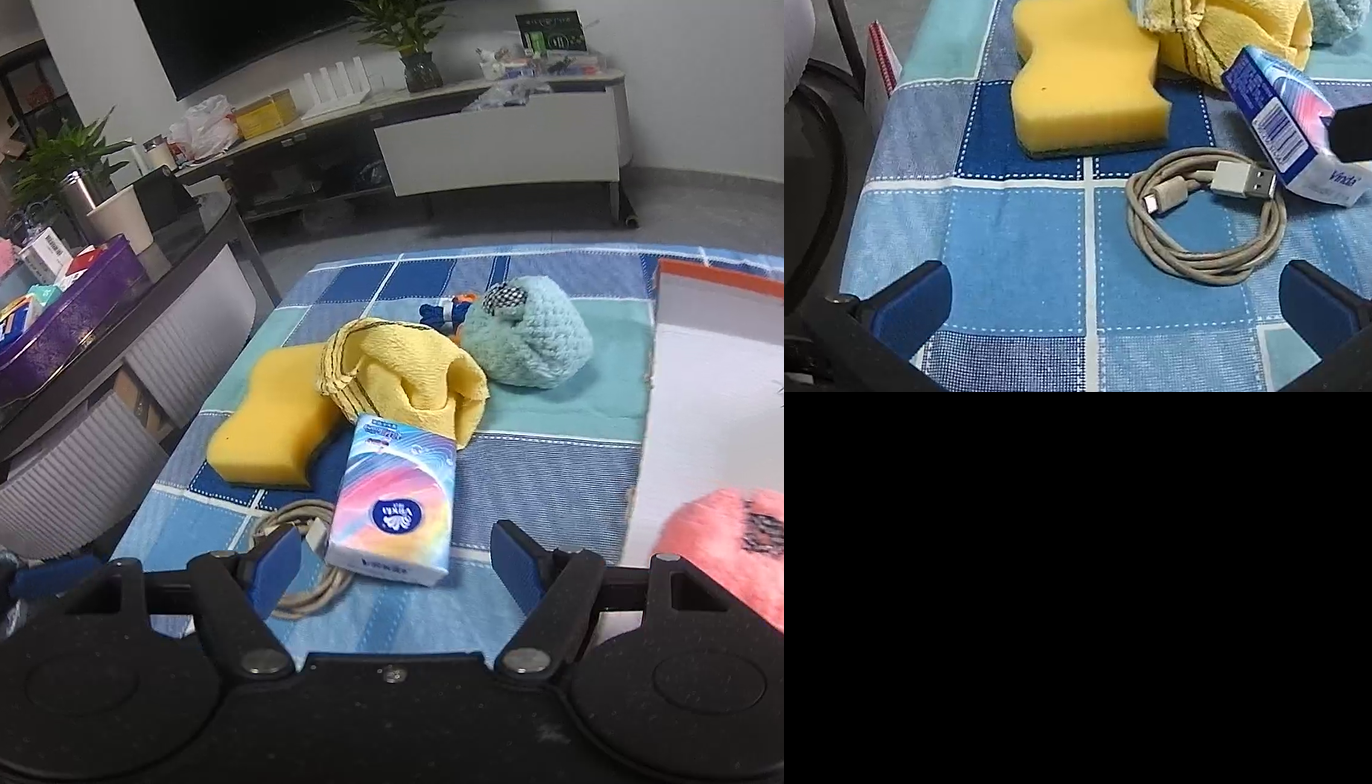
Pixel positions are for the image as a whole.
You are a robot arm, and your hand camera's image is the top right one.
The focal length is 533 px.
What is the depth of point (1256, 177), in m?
0.210
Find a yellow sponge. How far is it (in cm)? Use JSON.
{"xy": [1085, 73], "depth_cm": 23.8}
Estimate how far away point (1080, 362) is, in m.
0.172
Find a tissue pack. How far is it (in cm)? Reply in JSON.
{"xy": [1289, 121], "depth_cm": 20.2}
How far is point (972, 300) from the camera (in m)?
0.186
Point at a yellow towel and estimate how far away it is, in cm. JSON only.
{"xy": [1224, 15], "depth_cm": 25.7}
